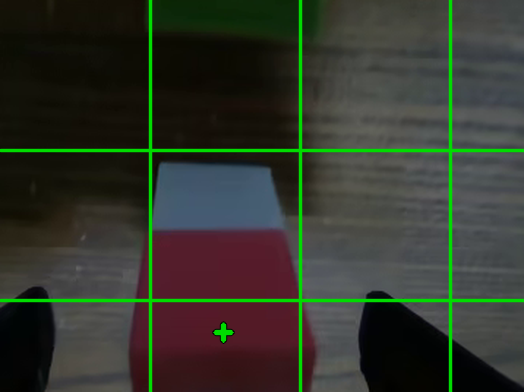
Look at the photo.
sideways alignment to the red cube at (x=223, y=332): Right: 0.4 cm
